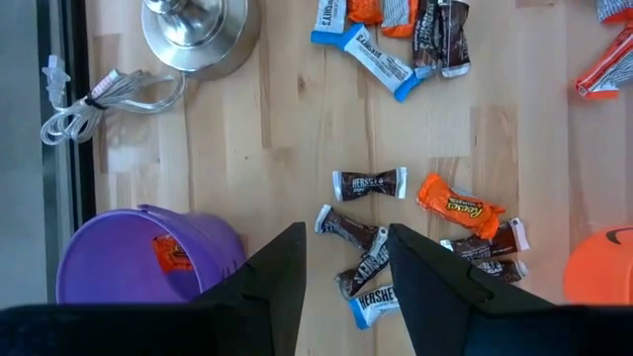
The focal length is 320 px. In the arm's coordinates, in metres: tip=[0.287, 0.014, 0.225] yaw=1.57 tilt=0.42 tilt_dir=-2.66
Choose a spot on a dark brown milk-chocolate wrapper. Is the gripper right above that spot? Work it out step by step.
Dark brown milk-chocolate wrapper: at (354, 184)
Spot straight below the gripper: (375, 203)
Error right in the picture ≈ -0.020 m
Error up in the picture ≈ 0.020 m
Picture right, in the arm's axes = (cos(yaw), sin(yaw)) = (cos(1.57), sin(1.57)) = (0.001, 1.000)
Picture up, in the arm's axes = (-sin(yaw), cos(yaw)) = (-1.000, 0.001)
Move = error right * picture right + error up * picture up = -0.020 * (0.001, 1.000) + 0.020 * (-1.000, 0.001) = (-0.020, -0.020) m
Goal = tip + move = (0.287, 0.014) + (-0.020, -0.020) = (0.267, -0.006) m
Distance to move = sqrt((-0.020)^2 + (-0.020)^2) = 0.028 m
Lined up (within 0.02 m)? 0.028 >= 0.02, so no
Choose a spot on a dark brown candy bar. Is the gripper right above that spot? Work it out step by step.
Dark brown candy bar: at (334, 222)
Spot straight below the gripper: (375, 203)
Error right in the picture ≈ -0.041 m
Error up in the picture ≈ -0.020 m
Picture right, in the arm's axes = (cos(yaw), sin(yaw)) = (cos(1.57), sin(1.57)) = (0.001, 1.000)
Picture up, in the arm's axes = (-sin(yaw), cos(yaw)) = (-1.000, 0.001)
Move = error right * picture right + error up * picture up = -0.041 * (0.001, 1.000) + (-0.020) * (-1.000, 0.001) = (0.020, -0.041) m
Goal = tip + move = (0.287, 0.014) + (0.020, -0.041) = (0.307, -0.027) m
Distance to move = sqrt(0.020^2 + (-0.041)^2) = 0.046 m
Lined up (within 0.02 m)? 0.046 >= 0.02, so no
